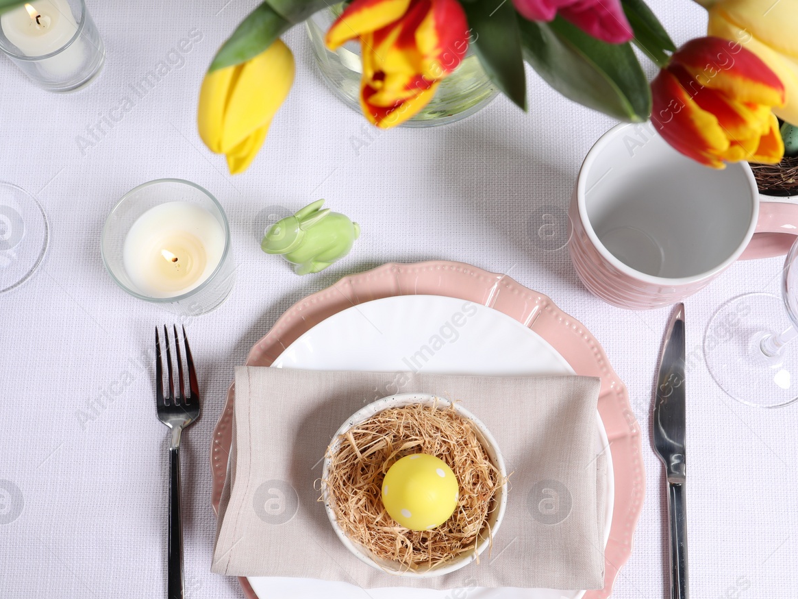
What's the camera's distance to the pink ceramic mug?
Approx. 53.2 cm

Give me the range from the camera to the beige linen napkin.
Approx. 51.5 cm

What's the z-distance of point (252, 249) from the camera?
Approx. 56.6 cm

